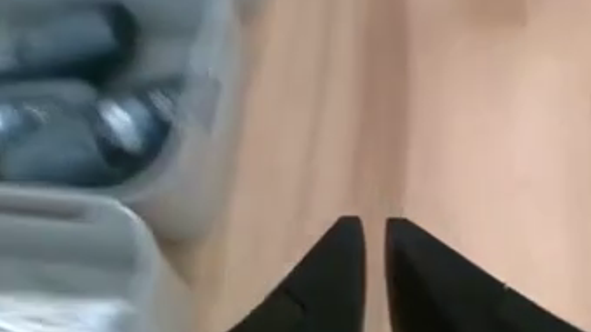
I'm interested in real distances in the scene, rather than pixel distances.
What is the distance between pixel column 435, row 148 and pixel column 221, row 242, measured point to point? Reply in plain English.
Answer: They're about 11.9 cm apart.
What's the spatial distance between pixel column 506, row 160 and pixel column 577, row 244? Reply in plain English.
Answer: It comes to 5.2 cm.
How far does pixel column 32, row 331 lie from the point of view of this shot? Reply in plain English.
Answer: 22.4 cm or so.
